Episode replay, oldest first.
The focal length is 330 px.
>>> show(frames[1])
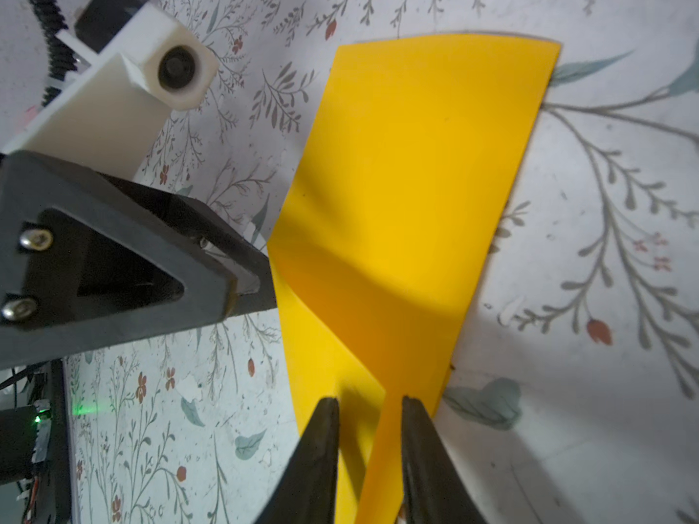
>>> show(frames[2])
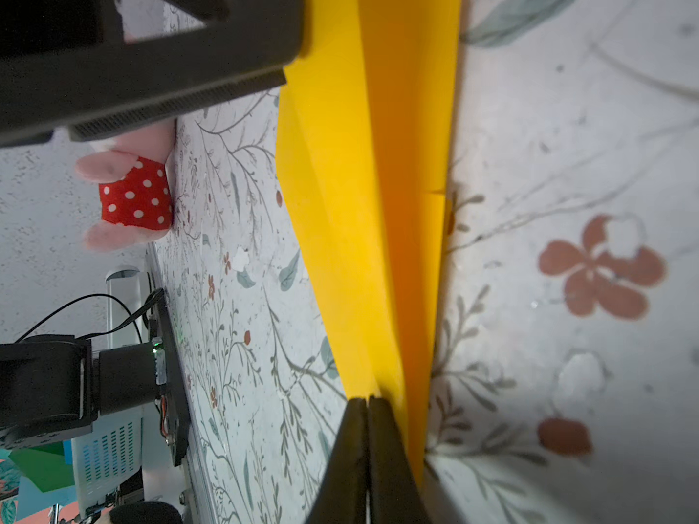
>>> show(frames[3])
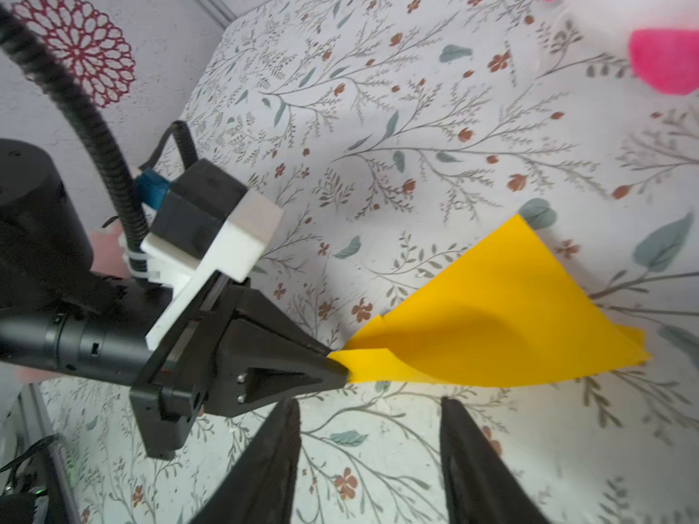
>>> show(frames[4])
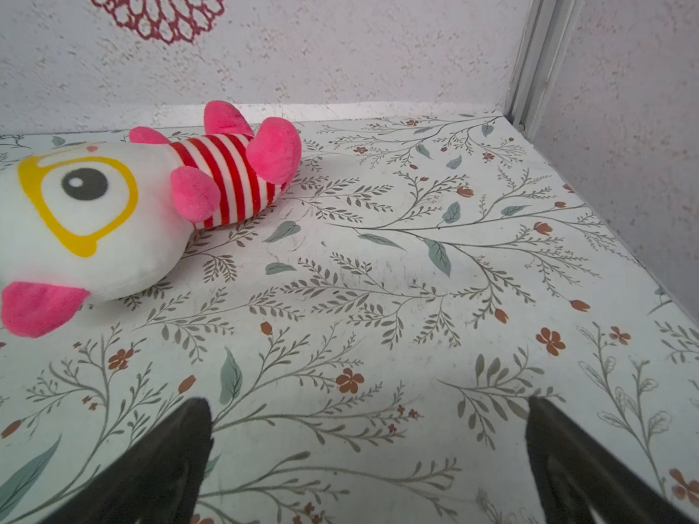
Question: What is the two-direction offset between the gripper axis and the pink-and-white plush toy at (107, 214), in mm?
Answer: Left by 146 mm and up by 12 mm.

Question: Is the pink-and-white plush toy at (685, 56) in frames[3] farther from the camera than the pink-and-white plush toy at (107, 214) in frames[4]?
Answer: No.

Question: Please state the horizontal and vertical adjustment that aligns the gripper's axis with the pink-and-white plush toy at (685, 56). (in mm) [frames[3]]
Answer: Right by 133 mm and up by 87 mm.

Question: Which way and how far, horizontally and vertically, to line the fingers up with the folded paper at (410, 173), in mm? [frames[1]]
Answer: Right by 17 mm and up by 49 mm.

